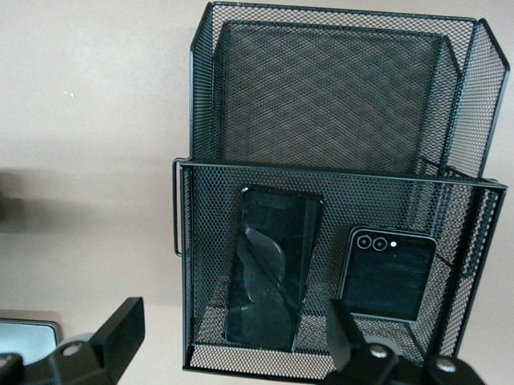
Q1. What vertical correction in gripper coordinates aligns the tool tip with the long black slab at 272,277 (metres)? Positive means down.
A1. 0.028

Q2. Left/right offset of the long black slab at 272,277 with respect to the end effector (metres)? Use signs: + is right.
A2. 0.024

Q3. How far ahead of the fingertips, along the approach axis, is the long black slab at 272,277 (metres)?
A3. 0.111

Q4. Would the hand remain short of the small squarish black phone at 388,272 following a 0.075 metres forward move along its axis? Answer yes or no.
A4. Yes

